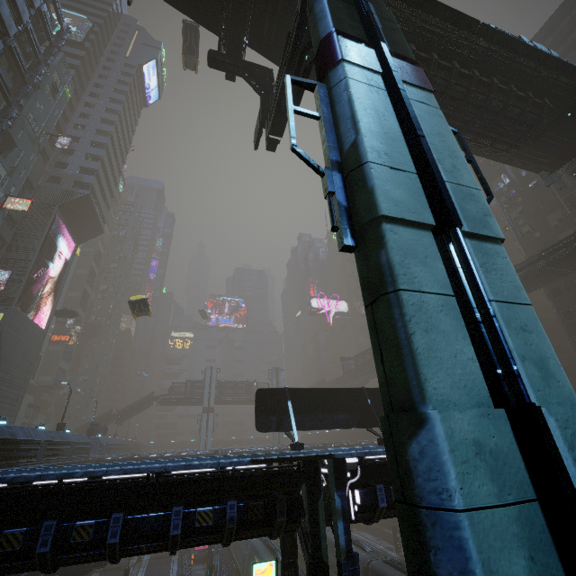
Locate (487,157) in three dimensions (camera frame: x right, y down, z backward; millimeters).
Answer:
(14439, -9484, -20859)

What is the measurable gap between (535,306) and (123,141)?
78275mm

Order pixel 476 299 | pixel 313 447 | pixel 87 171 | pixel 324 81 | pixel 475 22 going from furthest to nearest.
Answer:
pixel 87 171, pixel 313 447, pixel 475 22, pixel 324 81, pixel 476 299

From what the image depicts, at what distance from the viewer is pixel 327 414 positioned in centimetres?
1504

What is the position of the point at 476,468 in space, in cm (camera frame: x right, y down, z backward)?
(143, 137, -218)

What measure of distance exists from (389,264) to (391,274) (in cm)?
13

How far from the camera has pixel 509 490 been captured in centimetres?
218

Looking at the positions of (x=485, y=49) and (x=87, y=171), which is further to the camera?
(x=87, y=171)

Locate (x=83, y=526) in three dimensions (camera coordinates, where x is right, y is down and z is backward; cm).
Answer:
(-469, 546, -660)

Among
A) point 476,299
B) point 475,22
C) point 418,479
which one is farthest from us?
point 475,22

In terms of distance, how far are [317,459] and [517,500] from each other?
6.71m

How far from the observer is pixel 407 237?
329 centimetres

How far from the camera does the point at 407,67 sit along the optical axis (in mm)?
5551

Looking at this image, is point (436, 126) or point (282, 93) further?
point (282, 93)

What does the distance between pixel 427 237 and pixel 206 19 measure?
19.5m

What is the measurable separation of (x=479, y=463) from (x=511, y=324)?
164 cm

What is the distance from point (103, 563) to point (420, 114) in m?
35.8

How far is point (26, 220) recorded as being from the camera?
3684cm

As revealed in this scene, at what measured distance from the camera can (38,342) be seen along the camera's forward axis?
124ft

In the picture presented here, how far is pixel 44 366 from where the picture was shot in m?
55.9

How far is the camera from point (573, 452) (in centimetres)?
252

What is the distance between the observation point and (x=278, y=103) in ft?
39.2

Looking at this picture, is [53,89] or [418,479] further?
[53,89]
